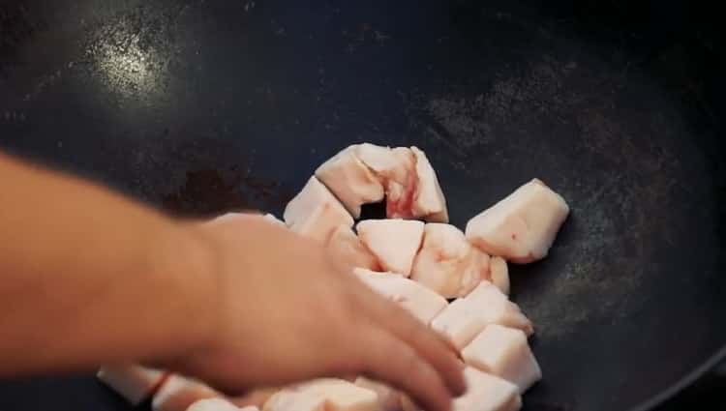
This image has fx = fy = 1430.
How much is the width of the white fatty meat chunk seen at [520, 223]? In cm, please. 3.2 cm
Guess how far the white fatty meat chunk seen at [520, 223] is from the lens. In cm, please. 65.1 cm
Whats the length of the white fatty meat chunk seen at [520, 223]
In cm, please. 4.6 cm
